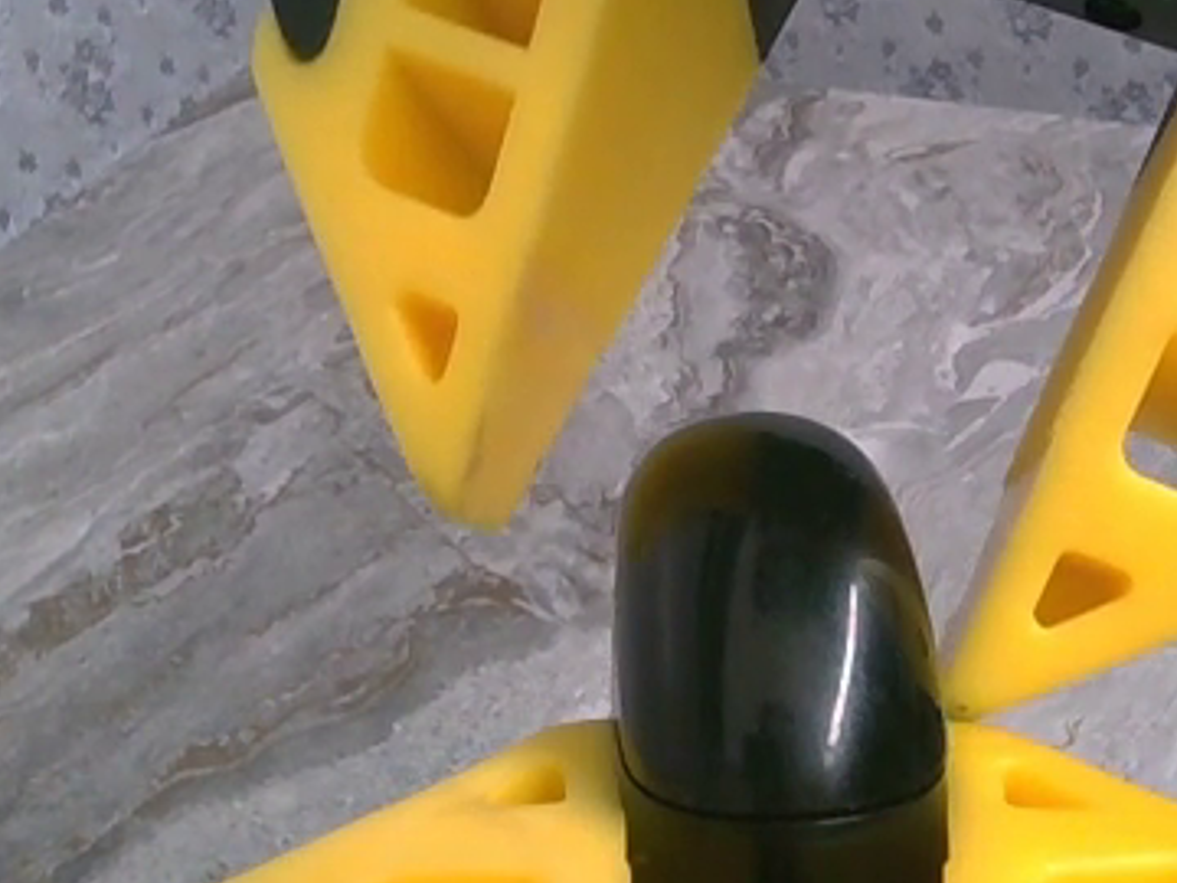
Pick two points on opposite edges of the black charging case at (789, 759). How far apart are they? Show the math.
True size ≈ 1.9 cm
Endpoints: (619, 771), (942, 749)
Apparent size = √((942 − 619)² + (771 − 749)²) = 324 px
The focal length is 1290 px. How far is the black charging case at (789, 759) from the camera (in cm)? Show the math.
Depth = focal length × true size / apparent size = 1290 × 1.9 / 324 = 7.6 cm
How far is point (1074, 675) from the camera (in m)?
0.088
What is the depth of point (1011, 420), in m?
0.509
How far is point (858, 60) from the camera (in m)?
0.797
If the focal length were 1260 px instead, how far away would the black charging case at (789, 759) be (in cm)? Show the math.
Depth = focal length × true size / apparent size = 1260 × 1.9 / 324 = 7.4 cm
